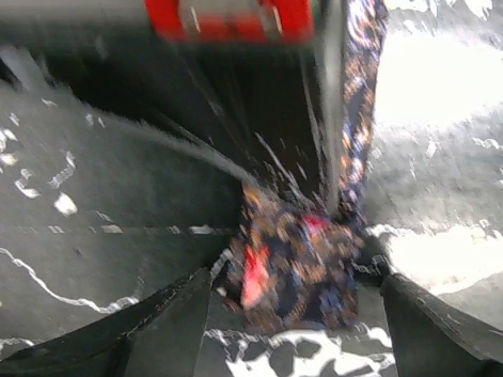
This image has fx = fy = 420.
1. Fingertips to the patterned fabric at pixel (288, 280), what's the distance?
2.0 cm.
